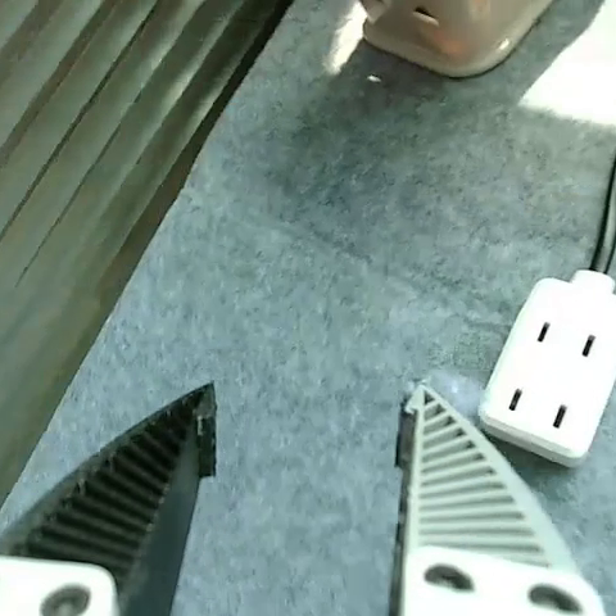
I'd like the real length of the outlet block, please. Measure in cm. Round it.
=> about 6 centimeters
